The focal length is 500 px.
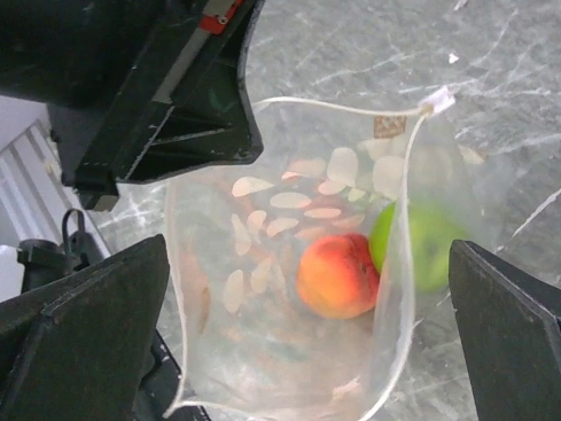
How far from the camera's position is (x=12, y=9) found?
0.128 meters

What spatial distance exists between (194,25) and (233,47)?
34 millimetres

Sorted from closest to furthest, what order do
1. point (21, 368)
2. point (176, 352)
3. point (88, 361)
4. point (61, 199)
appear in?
point (21, 368), point (88, 361), point (176, 352), point (61, 199)

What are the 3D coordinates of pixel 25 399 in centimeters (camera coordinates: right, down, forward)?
(-4.0, 3.0, 8.5)

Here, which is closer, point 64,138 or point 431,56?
point 64,138

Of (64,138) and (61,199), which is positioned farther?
(61,199)

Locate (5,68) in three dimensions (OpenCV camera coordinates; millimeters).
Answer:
(-73, -38, 137)

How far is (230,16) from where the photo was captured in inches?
5.56

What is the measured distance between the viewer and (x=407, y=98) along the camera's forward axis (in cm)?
52.8

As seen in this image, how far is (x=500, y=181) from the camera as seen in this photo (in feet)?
1.526

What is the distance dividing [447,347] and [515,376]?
37.1 cm

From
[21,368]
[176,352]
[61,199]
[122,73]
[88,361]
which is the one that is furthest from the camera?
[61,199]

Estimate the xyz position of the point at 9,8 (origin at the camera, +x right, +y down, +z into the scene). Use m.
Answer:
(-0.067, -0.050, 0.127)

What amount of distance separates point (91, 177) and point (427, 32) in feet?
1.576

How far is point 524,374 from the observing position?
0.089 meters

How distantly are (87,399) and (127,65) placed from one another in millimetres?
88

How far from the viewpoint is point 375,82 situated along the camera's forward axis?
549 mm

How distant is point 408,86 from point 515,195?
0.166 metres

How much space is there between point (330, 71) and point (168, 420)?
41.1 centimetres

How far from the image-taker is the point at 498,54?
507mm

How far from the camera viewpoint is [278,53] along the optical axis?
23.99 inches

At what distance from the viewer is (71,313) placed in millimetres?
98

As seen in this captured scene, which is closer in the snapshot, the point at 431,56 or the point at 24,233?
the point at 431,56
